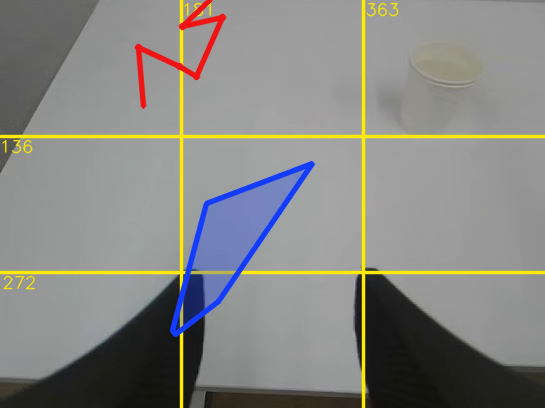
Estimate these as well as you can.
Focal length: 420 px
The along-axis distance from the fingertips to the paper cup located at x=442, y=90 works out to 32 cm.
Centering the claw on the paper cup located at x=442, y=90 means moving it 16 cm right and 2 cm up.
